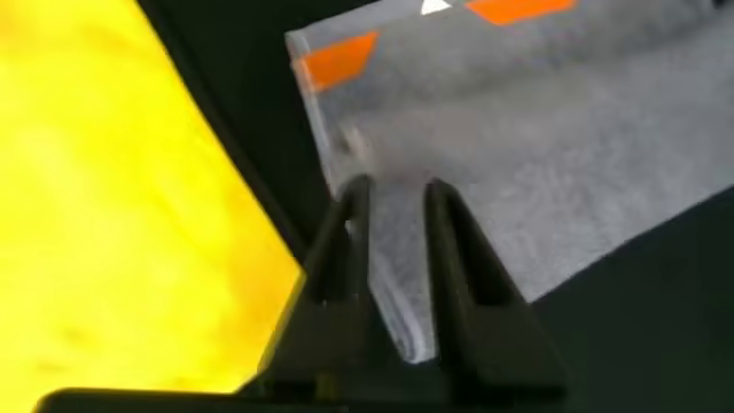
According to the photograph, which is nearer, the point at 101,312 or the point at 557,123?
the point at 101,312

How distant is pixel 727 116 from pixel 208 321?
375 mm

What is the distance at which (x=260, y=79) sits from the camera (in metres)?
0.185

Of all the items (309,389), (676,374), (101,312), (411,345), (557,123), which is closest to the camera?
(309,389)

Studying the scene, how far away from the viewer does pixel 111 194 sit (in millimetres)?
164

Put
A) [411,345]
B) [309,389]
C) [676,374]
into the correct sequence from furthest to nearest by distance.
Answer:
[676,374] > [411,345] > [309,389]

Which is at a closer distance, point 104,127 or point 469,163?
point 104,127

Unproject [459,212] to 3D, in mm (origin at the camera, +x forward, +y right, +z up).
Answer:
(108, 29, -2)

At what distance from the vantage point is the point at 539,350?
0.240 feet

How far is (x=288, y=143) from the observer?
187 millimetres

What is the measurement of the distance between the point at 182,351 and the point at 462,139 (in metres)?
0.173

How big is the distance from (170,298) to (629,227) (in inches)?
10.69

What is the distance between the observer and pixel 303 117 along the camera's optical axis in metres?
0.189

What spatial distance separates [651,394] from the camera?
0.246 meters

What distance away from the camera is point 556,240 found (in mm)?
222

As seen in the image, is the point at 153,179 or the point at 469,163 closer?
the point at 153,179

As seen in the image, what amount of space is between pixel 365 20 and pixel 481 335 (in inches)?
6.83

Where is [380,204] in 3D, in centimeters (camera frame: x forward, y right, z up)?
(18.5, 1.0, 0.0)

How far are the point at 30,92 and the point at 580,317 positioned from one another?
31.4cm

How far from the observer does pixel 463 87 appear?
204 mm

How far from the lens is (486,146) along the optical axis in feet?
0.671

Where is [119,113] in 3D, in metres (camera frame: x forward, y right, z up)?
(0.167, -0.109, 0.042)

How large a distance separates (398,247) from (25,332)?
16.5 centimetres
